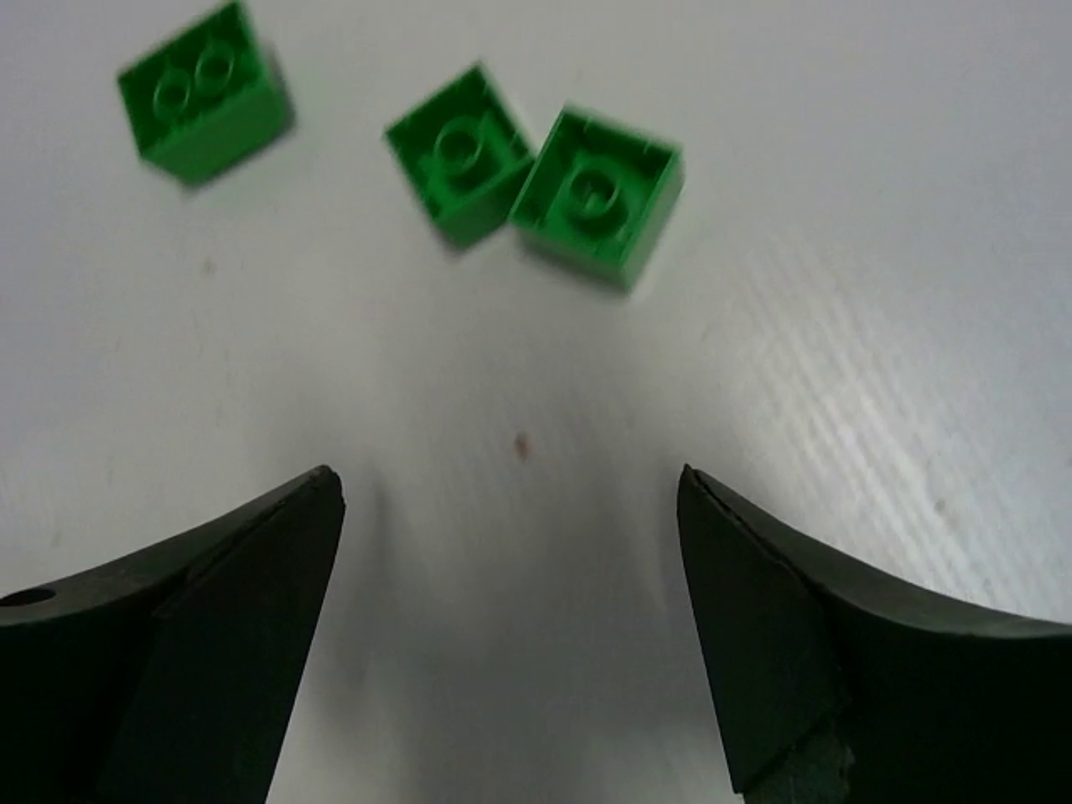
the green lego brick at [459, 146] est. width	3.0 centimeters.
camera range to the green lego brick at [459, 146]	17.1 centimeters.
